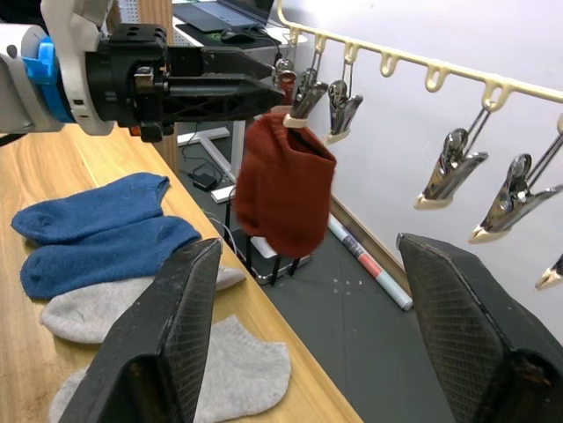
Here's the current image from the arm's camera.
Query: I need the actual distance from the surface at <213, 114> to the surface at <469, 375>, not the on-screen one. (Unit: cm) Answer in JSON.
Result: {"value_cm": 18.4}
Query: So how far away from us is the surface at <213, 114> in this picture? (Unit: cm) Answer in JSON.
Result: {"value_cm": 20.6}
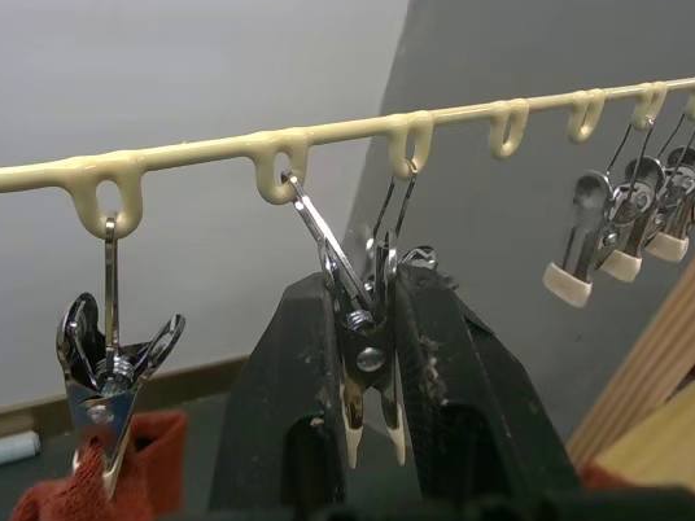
Query: I need the actual distance from the surface at <282, 310> to the surface at <389, 298>, not the on-screen one. (Unit: cm) Answer in JSON.
Result: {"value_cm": 2.0}
Query: So how far away from us is the surface at <621, 381> in this picture? (Unit: cm) Answer in JSON.
Result: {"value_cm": 50.2}
